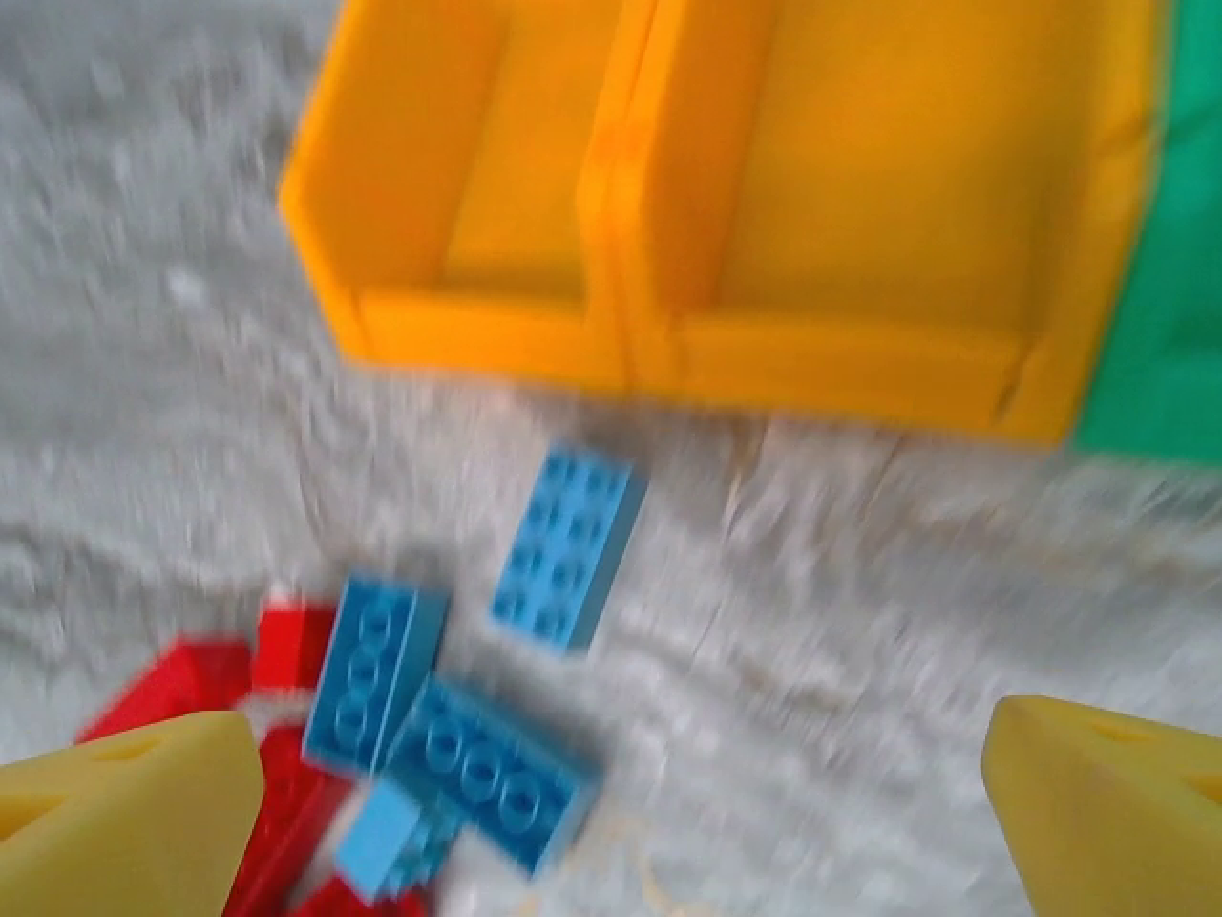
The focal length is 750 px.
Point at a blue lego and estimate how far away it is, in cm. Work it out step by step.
Position in the image: (575, 530)
Edges: (534, 639), (601, 458)
Apparent size = √((601 − 534)² + (639 − 458)²) = 193 px
Actual size ≈ 6.3 cm
Distance = focal length × actual size / apparent size = 750 × 6.3 / 193 = 24.5 cm
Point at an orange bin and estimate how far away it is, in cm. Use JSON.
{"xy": [863, 209], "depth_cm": 25.1}
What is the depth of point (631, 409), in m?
0.269
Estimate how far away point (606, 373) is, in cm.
23.5
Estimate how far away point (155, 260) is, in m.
0.384
